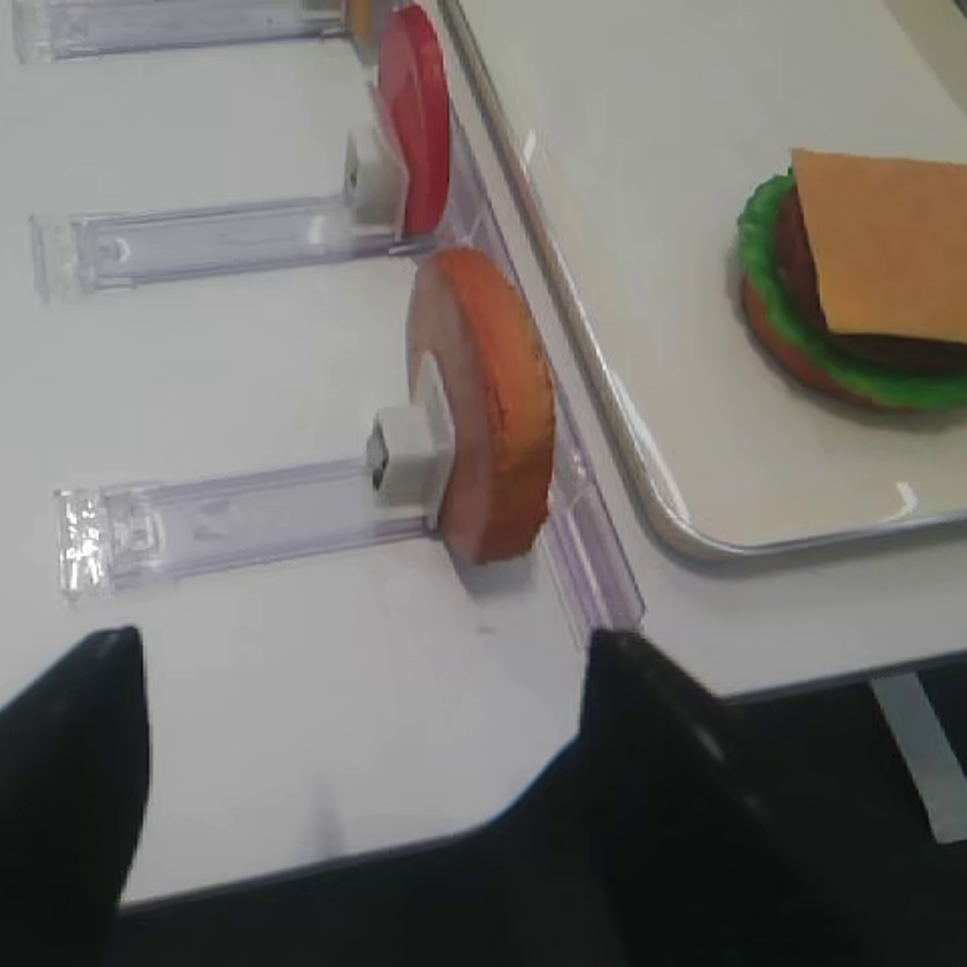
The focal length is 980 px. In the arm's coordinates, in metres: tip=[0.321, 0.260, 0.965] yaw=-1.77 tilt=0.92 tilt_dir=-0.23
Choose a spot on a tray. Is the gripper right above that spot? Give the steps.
Tray: at (641, 115)
Spot straight below the gripper: (335, 888)
Gap right in the image ≈ 0.142 m
Gap up in the image ≈ 0.330 m
Image right, in the arm's axes = (cos(yaw), sin(yaw)) = (cos(-1.77), sin(-1.77)) = (-0.198, -0.980)
Image up, in the arm's axes = (-sin(yaw), cos(yaw)) = (0.980, -0.198)
Move = gap right × image right + gap up × image up = 0.142 × (-0.198, -0.980) + 0.330 × (0.980, -0.198) = (0.295, -0.204) m
Target = tip + move = (0.321, 0.260) + (0.295, -0.204) = (0.616, 0.056) m
Length of the move = √(0.295² + (-0.204)²) = 0.359 m
Lined up (within 0.02 m)? 0.359 ≥ 0.02, so no
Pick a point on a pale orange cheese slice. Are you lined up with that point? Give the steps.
Pale orange cheese slice: at (905, 232)
Spot straight below the gripper: (335, 888)
Gap right in the image ≈ 0.207 m
Gap up in the image ≈ 0.215 m
Image right, in the arm's axes = (cos(yaw), sin(yaw)) = (cos(-1.77), sin(-1.77)) = (-0.198, -0.980)
Image up, in the arm's axes = (-sin(yaw), cos(yaw)) = (0.980, -0.198)
Move = gap right × image right + gap up × image up = 0.207 × (-0.198, -0.980) + 0.215 × (0.980, -0.198) = (0.170, -0.245) m
Target = tip + move = (0.321, 0.260) + (0.170, -0.245) = (0.491, 0.015) m
Length of the move = √(0.170² + (-0.245)²) = 0.298 m
Lined up (within 0.02 m)? 0.298 ≥ 0.02, so no
